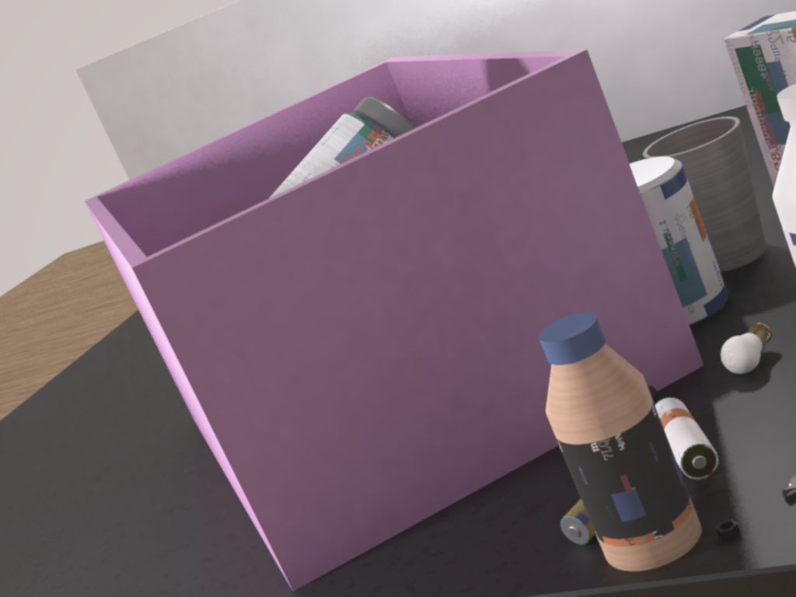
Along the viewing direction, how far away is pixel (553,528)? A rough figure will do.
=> Approximately 717 mm.
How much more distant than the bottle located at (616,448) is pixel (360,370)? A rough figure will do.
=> About 143 mm.
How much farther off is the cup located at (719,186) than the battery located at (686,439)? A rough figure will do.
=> Depth difference is 235 mm.
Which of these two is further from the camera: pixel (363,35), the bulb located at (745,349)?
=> Pixel (363,35), by depth.
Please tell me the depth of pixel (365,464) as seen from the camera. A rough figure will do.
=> Estimated at 774 mm.
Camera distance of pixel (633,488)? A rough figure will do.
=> 627 mm from the camera.
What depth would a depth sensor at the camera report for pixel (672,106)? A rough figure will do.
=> I'd say 1423 mm.
